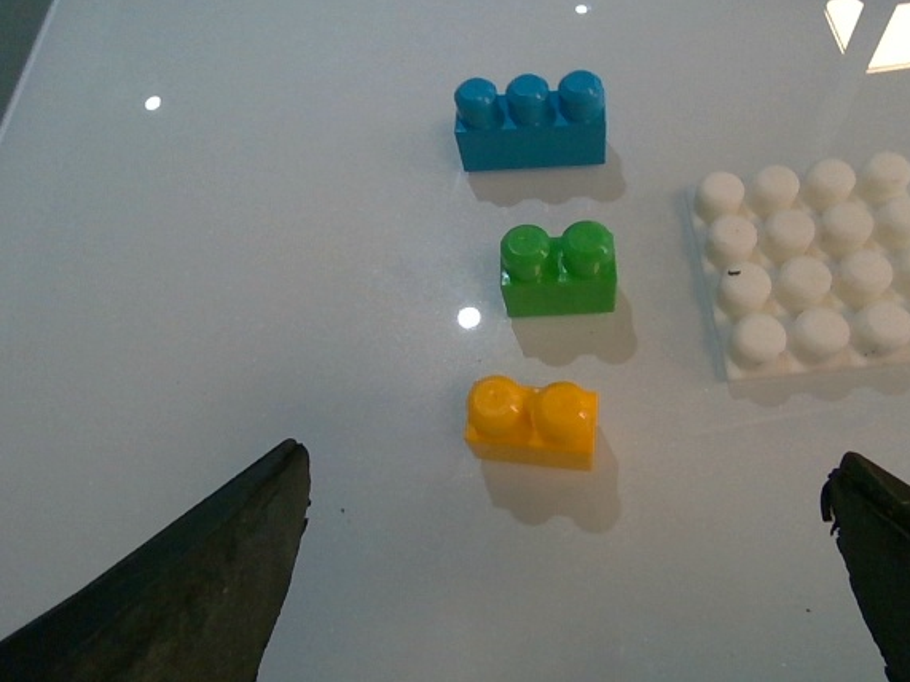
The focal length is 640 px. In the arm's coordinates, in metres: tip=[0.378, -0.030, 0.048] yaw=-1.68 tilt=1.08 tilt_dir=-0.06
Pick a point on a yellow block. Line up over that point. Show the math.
Yellow block: pixel (518, 424)
Going straight down, the gripper lands at: (561, 638)
Error right in the picture ≈ -0.017 m
Error up in the picture ≈ 0.086 m
Picture right, in the arm's axes = (cos(yaw), sin(yaw)) = (cos(-1.68), sin(-1.68)) = (-0.109, -0.994)
Picture up, in the arm's axes = (-sin(yaw), cos(yaw)) = (0.994, -0.109)
Move = error right · picture right + error up · picture up = -0.017 · (-0.109, -0.994) + 0.086 · (0.994, -0.109) = (0.087, 0.008) m
Target = tip + move = (0.378, -0.030) + (0.087, 0.008) = (0.465, -0.022) m
Distance to move = √(0.087² + 0.008²) = 0.087 m
Already lined up (within 0.02 m)? 0.087 ≥ 0.02, so no
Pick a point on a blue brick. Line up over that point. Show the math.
Blue brick: pixel (529, 126)
Going straight down, the gripper lands at: (561, 638)
Error right in the picture ≈ -0.009 m
Error up in the picture ≈ 0.279 m
Picture right, in the arm's axes = (cos(yaw), sin(yaw)) = (cos(-1.68), sin(-1.68)) = (-0.109, -0.994)
Picture up, in the arm's axes = (-sin(yaw), cos(yaw)) = (0.994, -0.109)
Move = error right · picture right + error up · picture up = -0.009 · (-0.109, -0.994) + 0.279 · (0.994, -0.109) = (0.278, -0.021) m
Target = tip + move = (0.378, -0.030) + (0.278, -0.021) = (0.656, -0.051) m
Distance to move = √(0.278² + (-0.021)²) = 0.279 m
Already lined up (within 0.02 m)? 0.279 ≥ 0.02, so no
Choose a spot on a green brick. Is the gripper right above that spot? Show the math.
Green brick: pixel (550, 276)
Going straight down, the gripper lands at: (561, 638)
Error right in the picture ≈ 0.000 m
Error up in the picture ≈ 0.168 m
Picture right, in the arm's axes = (cos(yaw), sin(yaw)) = (cos(-1.68), sin(-1.68)) = (-0.109, -0.994)
Picture up, in the arm's axes = (-sin(yaw), cos(yaw)) = (0.994, -0.109)
Move = error right · picture right + error up · picture up = 0.000 · (-0.109, -0.994) + 0.168 · (0.994, -0.109) = (0.167, -0.018) m
Target = tip + move = (0.378, -0.030) + (0.167, -0.018) = (0.545, -0.048) m
Distance to move = √(0.167² + (-0.018)²) = 0.168 m
Lined up (within 0.02 m)? 0.168 ≥ 0.02, so no
